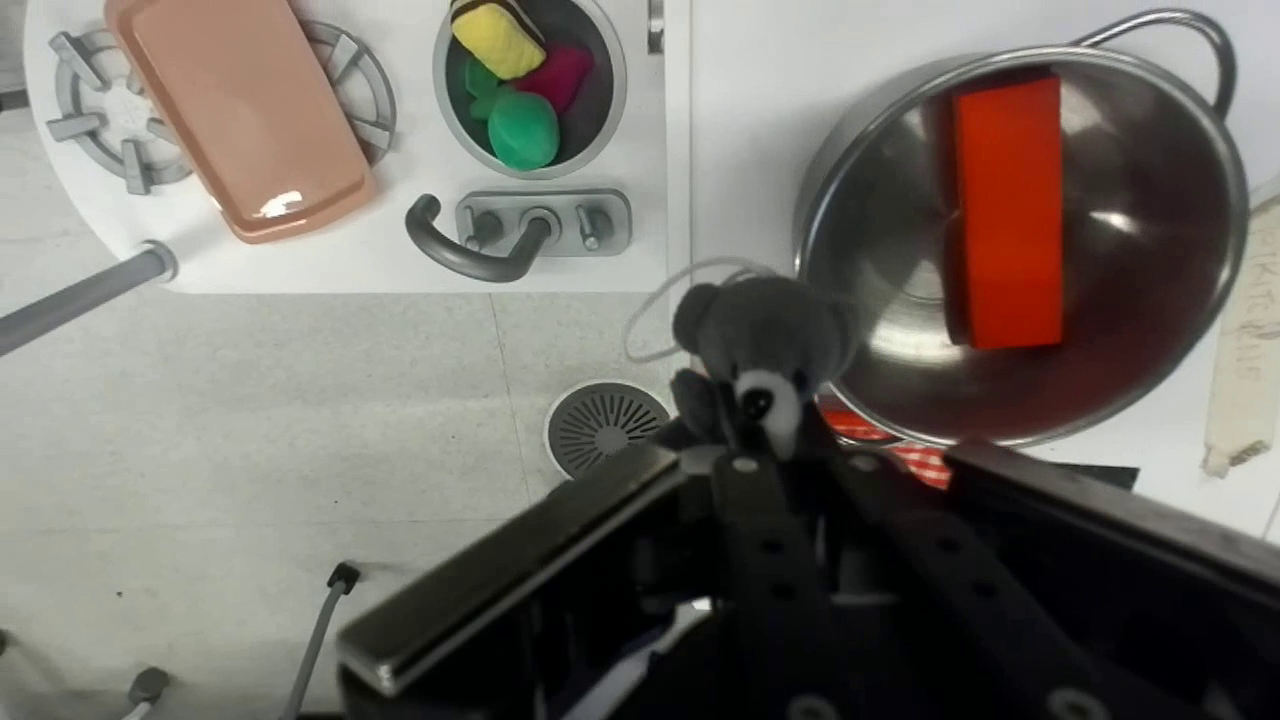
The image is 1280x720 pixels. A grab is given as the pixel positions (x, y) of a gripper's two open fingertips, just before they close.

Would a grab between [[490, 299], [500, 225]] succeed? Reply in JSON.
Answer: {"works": true}

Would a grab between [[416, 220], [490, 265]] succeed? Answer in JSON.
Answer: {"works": false, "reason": "too_narrow"}

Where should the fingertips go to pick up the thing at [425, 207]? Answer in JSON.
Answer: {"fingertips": [[451, 202], [456, 282]]}

